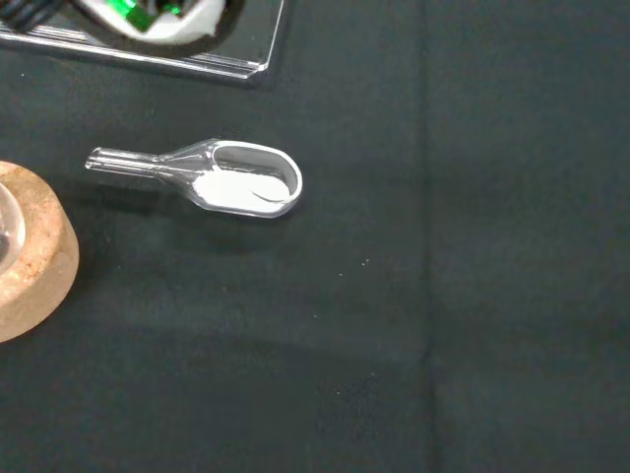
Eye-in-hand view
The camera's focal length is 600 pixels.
Prompt: What is the depth value of the weighing funnel seen at <236, 179>?
A: 100.2 cm
B: 54.9 cm
C: 30.1 cm
Response: C

Prompt: How far is pixel <487, 70> to the weighing funnel seen at <236, 179>?
A: 9.0 cm
B: 17.9 cm
Response: B

Prompt: What's the distance to pixel <194, 439> from the camera position?
A: 12.1 cm
B: 49.4 cm
C: 24.5 cm
D: 6.0 cm
Response: C

Prompt: Which is the far one, pixel <464, 334> or pixel <487, 70>?
A: pixel <464, 334>
B: pixel <487, 70>
Response: B

Prompt: Need depth of pixel <322, 254> from the camera.
A: 16.1 cm
B: 8.8 cm
C: 29.5 cm
D: 54.0 cm
Response: C

